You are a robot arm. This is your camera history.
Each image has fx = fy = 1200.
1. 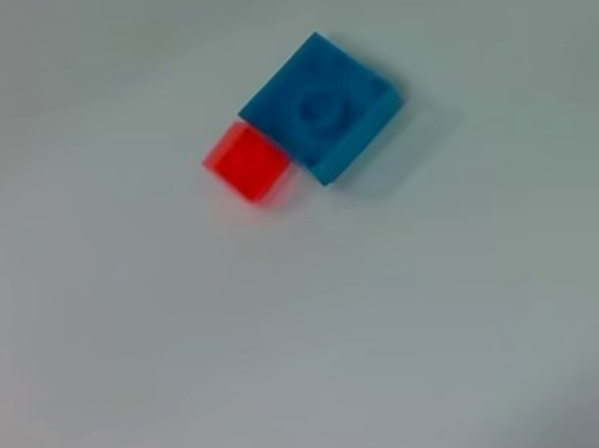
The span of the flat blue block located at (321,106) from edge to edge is 3.4 cm.
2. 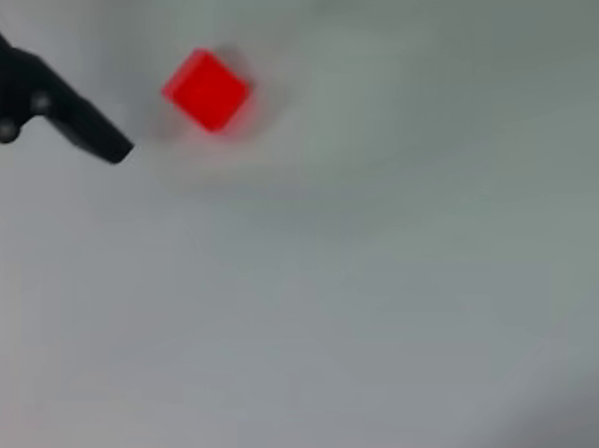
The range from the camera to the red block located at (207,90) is 31.3 cm.
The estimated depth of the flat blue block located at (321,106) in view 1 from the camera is 32.6 cm.
